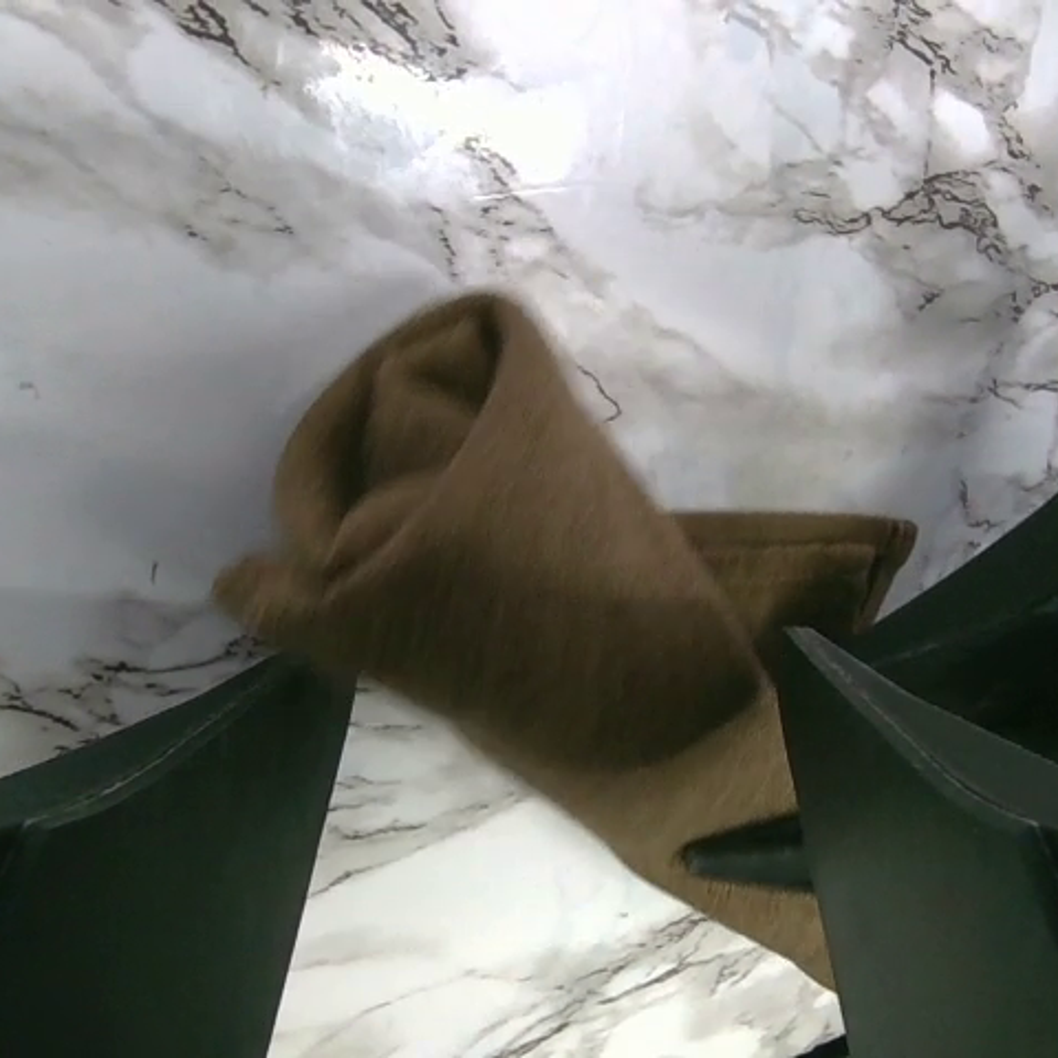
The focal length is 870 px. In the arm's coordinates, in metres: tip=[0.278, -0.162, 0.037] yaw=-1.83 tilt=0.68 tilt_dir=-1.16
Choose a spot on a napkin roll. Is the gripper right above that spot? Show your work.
Napkin roll: pixel (519, 607)
Where the gripper would land: (561, 648)
Gap right in the image ≈ -0.010 m
Gap up in the image ≈ 0.014 m
Image right, in the arm's axes = (cos(yaw), sin(yaw)) = (cos(-1.83), sin(-1.83)) = (-0.256, -0.967)
Image up, in the arm's axes = (-sin(yaw), cos(yaw)) = (0.967, -0.256)
Move = gap right × image right + gap up × image up = -0.010 × (-0.256, -0.967) + 0.014 × (0.967, -0.256) = (0.016, 0.006) m
New position = tip + move = (0.278, -0.162) + (0.016, 0.006) = (0.294, -0.156) m
Length of the move = √(0.016² + 0.006²) = 0.017 m
Lined up (within 0.02 m)? 0.017 < 0.02, so yes
